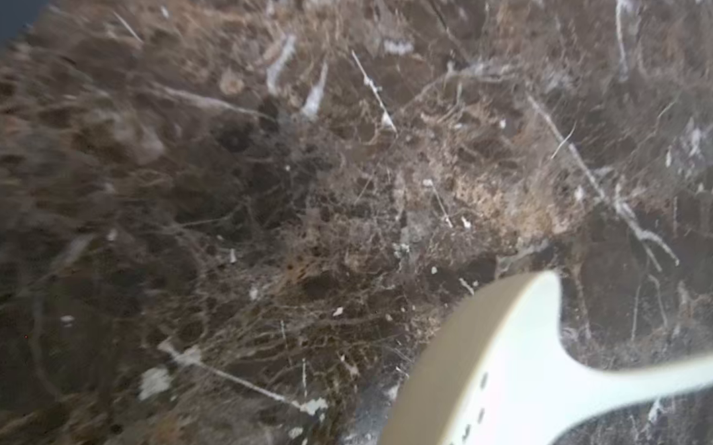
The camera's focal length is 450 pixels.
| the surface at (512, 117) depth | 9 inches. |
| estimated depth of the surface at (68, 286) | 5 inches. |
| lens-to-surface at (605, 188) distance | 11 inches. |
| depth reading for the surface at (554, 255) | 10 inches. |
